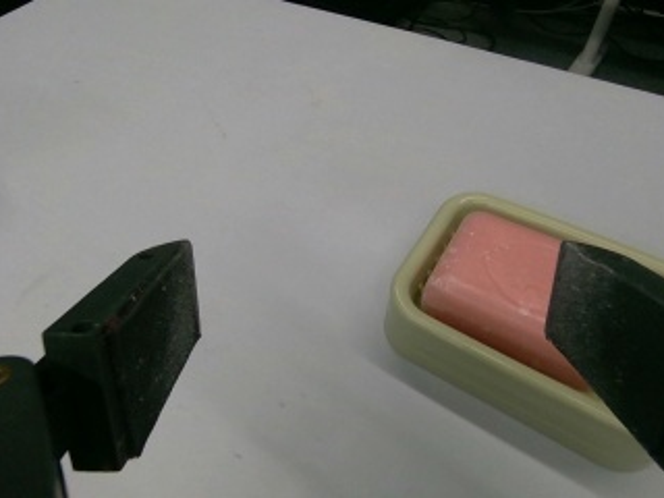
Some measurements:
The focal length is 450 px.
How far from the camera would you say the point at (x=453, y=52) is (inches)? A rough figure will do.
about 14 in
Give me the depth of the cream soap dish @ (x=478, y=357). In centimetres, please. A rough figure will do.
about 18 cm
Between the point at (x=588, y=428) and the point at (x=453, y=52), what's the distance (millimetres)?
about 298 mm
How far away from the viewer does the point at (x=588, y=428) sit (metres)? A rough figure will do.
about 0.17 m
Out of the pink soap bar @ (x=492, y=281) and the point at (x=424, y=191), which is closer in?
the pink soap bar @ (x=492, y=281)
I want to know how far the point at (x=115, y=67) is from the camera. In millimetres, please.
about 384 mm
